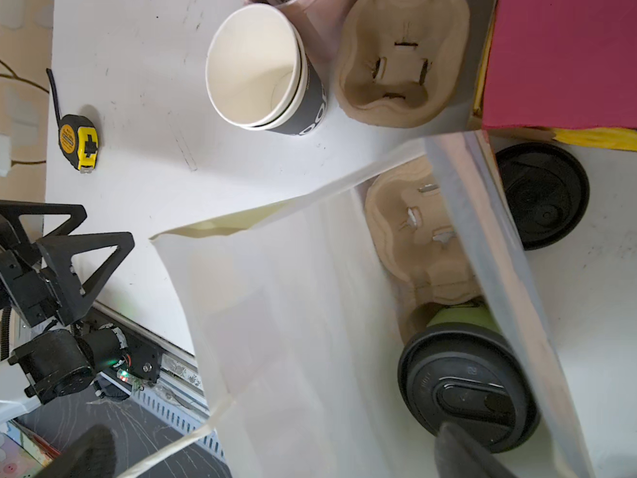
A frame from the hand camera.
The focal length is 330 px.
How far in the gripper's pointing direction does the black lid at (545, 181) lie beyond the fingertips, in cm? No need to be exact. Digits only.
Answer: 21
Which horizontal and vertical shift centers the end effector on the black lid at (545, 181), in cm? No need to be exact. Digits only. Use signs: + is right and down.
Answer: [+23, -2]
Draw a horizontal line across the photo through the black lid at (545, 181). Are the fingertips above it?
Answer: no
